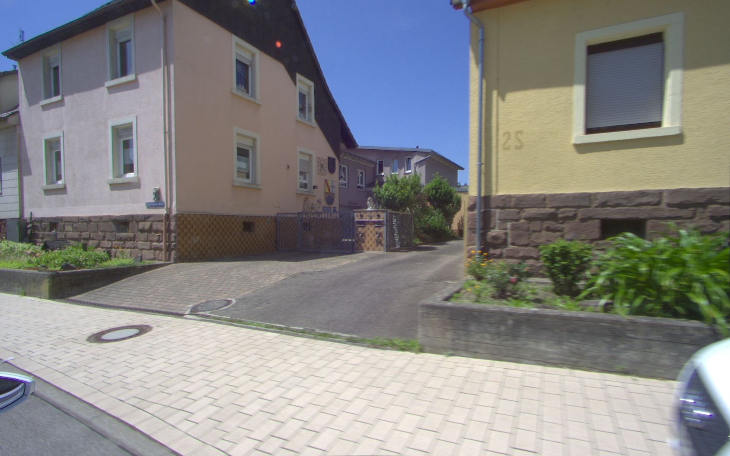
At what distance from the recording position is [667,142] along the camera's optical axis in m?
5.48

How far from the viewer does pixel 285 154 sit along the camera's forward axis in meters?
14.4

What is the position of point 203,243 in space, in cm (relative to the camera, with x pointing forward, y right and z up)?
(1101, -479, -23)

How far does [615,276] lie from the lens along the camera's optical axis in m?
3.74

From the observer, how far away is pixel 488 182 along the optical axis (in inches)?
259

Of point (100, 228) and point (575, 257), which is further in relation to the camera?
point (100, 228)

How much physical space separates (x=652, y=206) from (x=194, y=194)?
10.6 metres

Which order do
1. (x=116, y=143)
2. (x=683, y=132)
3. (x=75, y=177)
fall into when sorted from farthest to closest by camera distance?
(x=75, y=177) > (x=116, y=143) > (x=683, y=132)

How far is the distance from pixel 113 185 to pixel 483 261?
37.1ft

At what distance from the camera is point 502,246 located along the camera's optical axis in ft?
21.3

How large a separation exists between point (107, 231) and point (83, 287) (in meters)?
4.06

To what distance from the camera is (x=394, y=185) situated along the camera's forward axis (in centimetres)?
1274

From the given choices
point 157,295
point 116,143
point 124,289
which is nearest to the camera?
point 157,295

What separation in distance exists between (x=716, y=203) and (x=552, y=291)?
8.47 ft

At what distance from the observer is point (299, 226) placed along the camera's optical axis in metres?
13.4

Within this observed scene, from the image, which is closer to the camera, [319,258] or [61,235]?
[319,258]

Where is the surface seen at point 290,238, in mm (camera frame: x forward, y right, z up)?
(13931, -2808, -142)

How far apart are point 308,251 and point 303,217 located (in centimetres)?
119

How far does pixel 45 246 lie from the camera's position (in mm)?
11406

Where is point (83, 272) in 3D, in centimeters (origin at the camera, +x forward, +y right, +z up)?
(833, -628, -81)

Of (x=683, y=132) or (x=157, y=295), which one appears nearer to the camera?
(x=683, y=132)

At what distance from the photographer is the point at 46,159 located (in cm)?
1332

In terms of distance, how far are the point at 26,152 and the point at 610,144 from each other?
18489 millimetres
